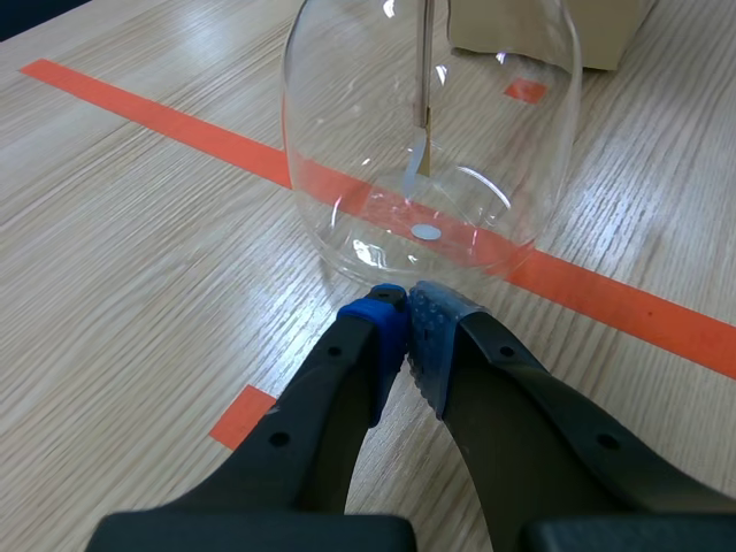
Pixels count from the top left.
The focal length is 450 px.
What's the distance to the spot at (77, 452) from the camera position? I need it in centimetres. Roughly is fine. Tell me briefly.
Measured from the camera, the spot at (77, 452) is 14 centimetres away.
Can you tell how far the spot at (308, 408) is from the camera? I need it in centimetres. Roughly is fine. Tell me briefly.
The camera sees the spot at (308, 408) at a depth of 7 centimetres.
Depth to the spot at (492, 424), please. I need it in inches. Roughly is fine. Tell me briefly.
From the lens, the spot at (492, 424) is about 3 inches away.
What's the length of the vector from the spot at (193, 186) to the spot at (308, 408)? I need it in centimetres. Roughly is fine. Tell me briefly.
Straight-line distance, the spot at (193, 186) to the spot at (308, 408): 18 centimetres.
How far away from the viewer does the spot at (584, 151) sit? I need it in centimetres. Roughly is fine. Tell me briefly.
Looking through the camera, the spot at (584, 151) is about 21 centimetres away.
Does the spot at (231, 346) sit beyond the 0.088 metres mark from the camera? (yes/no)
Yes.
